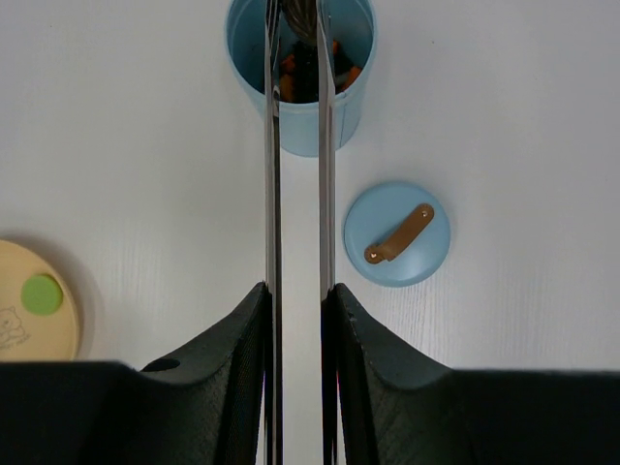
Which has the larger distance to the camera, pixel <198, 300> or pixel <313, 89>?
Of pixel <198, 300> and pixel <313, 89>, the more remote from the camera is pixel <198, 300>.
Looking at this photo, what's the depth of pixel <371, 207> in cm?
In camera coordinates, pixel <371, 207> has a depth of 38.5 centimeters.
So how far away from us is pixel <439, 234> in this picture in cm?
Looking through the camera, pixel <439, 234> is about 37.8 centimeters away.
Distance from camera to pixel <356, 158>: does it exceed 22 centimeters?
Yes
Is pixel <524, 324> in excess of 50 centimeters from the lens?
No
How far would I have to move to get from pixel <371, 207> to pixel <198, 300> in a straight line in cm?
The distance of pixel <371, 207> from pixel <198, 300> is about 21.1 centimeters.
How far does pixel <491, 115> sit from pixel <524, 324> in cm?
The Euclidean distance from pixel <524, 324> to pixel <491, 115> measures 22.1 centimeters.
